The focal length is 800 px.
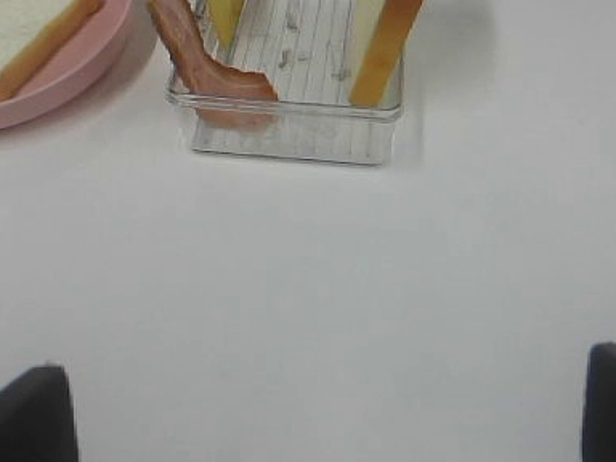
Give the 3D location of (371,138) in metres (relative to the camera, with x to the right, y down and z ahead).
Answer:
(0.037, -0.054, 0.463)

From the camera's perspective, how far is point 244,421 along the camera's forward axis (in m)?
0.379

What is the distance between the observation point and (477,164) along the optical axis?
47.9 centimetres

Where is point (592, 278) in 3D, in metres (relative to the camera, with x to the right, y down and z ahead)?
(0.152, 0.025, 0.428)

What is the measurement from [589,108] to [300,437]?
285 millimetres

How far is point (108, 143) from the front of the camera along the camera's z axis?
490mm

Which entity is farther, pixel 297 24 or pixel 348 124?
pixel 297 24

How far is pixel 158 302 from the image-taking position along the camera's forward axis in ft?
1.376

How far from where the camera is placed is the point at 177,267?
434 mm

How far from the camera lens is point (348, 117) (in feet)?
1.461

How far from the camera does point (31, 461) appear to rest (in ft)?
0.340

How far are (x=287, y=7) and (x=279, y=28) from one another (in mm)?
24

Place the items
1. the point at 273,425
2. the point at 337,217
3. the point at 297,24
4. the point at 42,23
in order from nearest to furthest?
the point at 273,425 < the point at 337,217 < the point at 42,23 < the point at 297,24

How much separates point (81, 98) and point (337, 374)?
0.254 meters

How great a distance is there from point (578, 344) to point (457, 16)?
0.266 metres

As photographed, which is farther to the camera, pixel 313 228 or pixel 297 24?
pixel 297 24

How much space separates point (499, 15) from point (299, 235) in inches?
9.57

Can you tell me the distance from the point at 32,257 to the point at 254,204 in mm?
123

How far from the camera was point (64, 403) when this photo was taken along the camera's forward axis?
0.115 meters

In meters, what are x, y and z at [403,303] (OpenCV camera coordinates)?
(0.050, 0.038, 0.419)

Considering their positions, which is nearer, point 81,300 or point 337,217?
point 81,300

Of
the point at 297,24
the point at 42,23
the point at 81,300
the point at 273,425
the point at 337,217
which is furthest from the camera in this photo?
the point at 297,24

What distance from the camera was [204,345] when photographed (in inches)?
15.92
